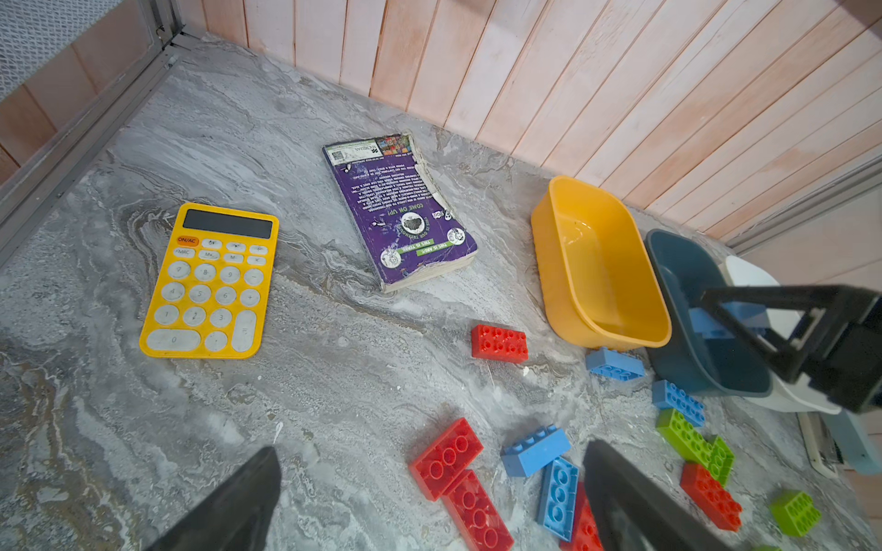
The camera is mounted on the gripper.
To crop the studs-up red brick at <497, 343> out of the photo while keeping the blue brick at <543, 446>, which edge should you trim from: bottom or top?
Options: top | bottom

top

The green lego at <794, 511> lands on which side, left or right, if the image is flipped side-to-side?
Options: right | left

left

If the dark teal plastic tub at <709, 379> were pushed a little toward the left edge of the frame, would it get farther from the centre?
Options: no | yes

no

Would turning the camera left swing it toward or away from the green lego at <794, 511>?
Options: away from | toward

away from

